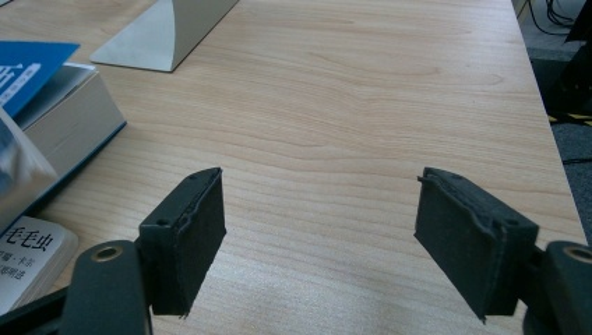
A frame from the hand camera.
How far into the scene is the blue-covered thick book at x=62, y=126, counting from the camera (centimetres)? Format: JSON Answer: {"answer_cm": 15.8}
What's the 3D distance the point at x=67, y=32 to the blue-covered thick book at x=62, y=126 (centimetres)? Format: JSON Answer: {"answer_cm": 19.2}
how far away is the point at x=95, y=217 from the camera in this shot
In centimetres, please. Format: JSON Answer: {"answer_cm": 15.7}
what is distance of the point at x=314, y=57 to the camera
In centimetres, please. Format: JSON Answer: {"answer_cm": 23.6}
Is the point at x=129, y=229 or is the point at x=395, y=130 the farther one from the camera? Format: JSON Answer: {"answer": "point at x=395, y=130"}
Check: the point at x=144, y=246 nearer than 9 cm to camera? Format: JSON Answer: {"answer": true}
